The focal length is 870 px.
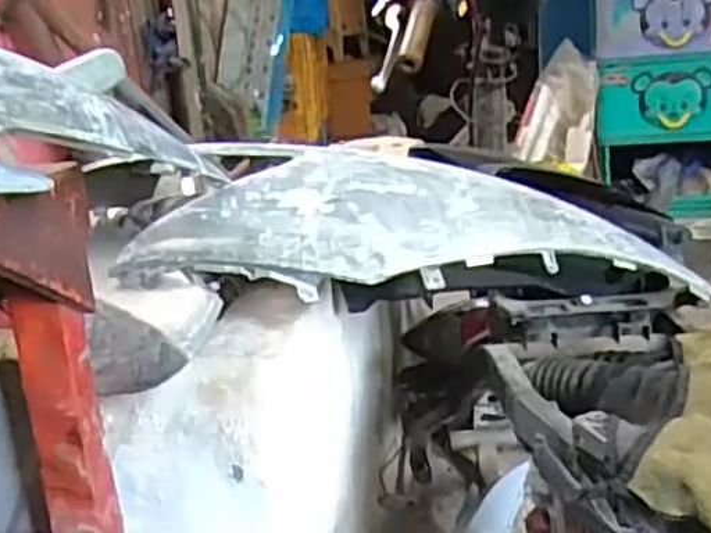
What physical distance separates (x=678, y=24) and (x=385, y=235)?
1.699 m

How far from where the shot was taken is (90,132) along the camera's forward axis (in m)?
0.702

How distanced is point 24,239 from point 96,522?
11.70 inches

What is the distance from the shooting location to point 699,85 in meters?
2.250

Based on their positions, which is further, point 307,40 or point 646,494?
point 307,40

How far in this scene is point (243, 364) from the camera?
0.825 m

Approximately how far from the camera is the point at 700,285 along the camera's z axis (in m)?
0.933

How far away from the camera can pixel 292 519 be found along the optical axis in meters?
0.897

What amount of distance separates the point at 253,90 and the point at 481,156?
1.749 metres

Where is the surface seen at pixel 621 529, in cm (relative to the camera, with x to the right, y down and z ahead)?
(20.5, 20.3, 67.3)

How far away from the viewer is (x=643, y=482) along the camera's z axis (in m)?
0.655

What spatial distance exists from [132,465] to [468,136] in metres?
0.900

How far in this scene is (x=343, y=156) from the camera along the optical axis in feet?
2.952

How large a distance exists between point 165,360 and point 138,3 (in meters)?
1.606

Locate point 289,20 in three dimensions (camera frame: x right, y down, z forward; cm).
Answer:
(-20.7, -77.4, 274.5)

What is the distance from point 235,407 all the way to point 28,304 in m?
0.209

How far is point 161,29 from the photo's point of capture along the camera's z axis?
2.205m

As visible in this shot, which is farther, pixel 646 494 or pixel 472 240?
pixel 472 240

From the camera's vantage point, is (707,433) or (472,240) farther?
(472,240)

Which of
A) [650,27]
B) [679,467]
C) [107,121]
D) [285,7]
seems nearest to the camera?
[679,467]

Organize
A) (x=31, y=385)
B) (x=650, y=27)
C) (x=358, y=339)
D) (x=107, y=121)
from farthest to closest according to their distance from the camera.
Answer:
(x=650, y=27) → (x=358, y=339) → (x=31, y=385) → (x=107, y=121)

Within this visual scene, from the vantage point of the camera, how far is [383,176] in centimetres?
88.1

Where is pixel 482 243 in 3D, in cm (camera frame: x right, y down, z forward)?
(12.1, -2.2, 83.6)
